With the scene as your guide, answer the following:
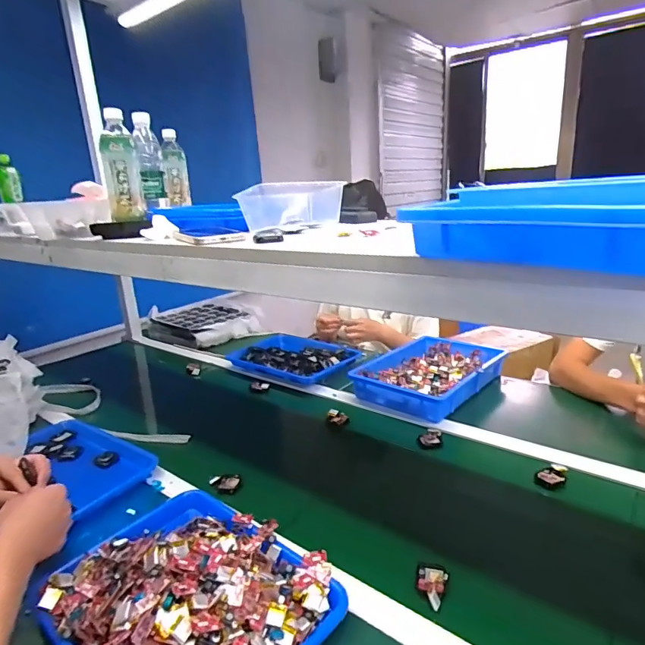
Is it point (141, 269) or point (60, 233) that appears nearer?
point (60, 233)

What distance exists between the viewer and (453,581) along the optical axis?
0.552 metres

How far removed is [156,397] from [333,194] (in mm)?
1209

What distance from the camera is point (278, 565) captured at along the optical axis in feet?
1.792

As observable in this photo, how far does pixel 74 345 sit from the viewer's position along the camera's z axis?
6.105ft

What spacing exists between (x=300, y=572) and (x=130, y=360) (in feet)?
4.133

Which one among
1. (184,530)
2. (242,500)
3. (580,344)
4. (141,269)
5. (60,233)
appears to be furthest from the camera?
(141,269)

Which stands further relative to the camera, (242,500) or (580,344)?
(580,344)

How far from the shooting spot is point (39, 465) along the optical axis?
2.146ft

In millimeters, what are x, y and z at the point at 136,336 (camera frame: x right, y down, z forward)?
(-610, 46, 1477)

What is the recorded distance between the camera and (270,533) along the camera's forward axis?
1.955 ft

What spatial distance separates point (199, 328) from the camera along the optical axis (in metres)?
1.450

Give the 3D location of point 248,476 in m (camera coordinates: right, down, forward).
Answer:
(-0.128, 0.267, 0.780)

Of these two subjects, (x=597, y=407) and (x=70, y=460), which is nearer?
(x=70, y=460)

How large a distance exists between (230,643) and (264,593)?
2.40 inches

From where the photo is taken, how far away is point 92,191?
123.7cm

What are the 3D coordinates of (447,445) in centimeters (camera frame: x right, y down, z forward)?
(22.8, 22.4, 82.1)

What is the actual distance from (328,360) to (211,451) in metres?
0.379

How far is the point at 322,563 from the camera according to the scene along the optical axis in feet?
1.772

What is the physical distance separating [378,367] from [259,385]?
30.9 centimetres

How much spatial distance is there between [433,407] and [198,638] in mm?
580

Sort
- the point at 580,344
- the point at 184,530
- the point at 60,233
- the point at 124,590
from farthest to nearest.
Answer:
the point at 580,344, the point at 60,233, the point at 184,530, the point at 124,590

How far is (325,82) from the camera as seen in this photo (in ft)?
8.597
